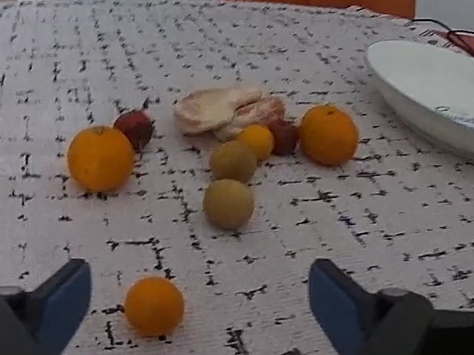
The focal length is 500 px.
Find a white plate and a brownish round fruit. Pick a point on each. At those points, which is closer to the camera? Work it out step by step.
White plate: at (460, 101), depth ~ 44.9 cm
Brownish round fruit: at (235, 161), depth ~ 29.2 cm
Depths: 29.2 < 44.9
Closer to the camera: brownish round fruit
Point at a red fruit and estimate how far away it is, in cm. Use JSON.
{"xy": [135, 123], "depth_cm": 31.0}
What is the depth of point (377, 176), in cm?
32.5
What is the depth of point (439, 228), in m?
0.281
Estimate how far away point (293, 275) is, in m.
0.238
